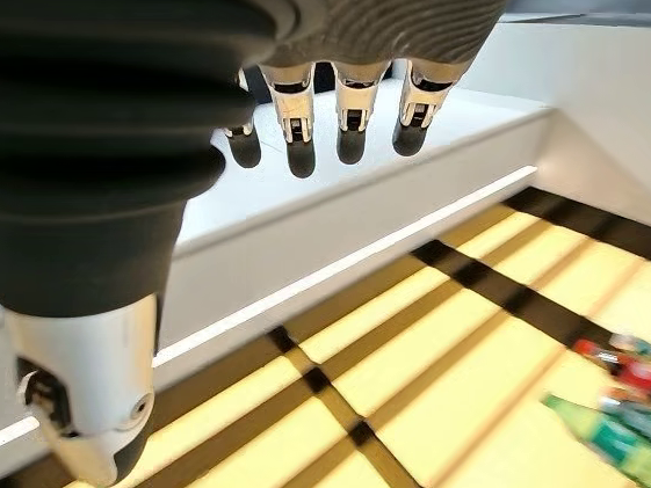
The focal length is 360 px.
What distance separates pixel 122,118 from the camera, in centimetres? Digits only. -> 8.4
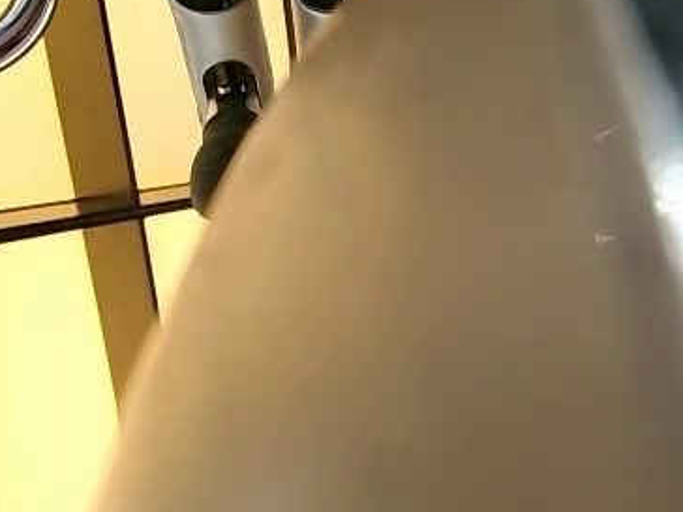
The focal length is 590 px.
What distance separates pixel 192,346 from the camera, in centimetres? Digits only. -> 7.6
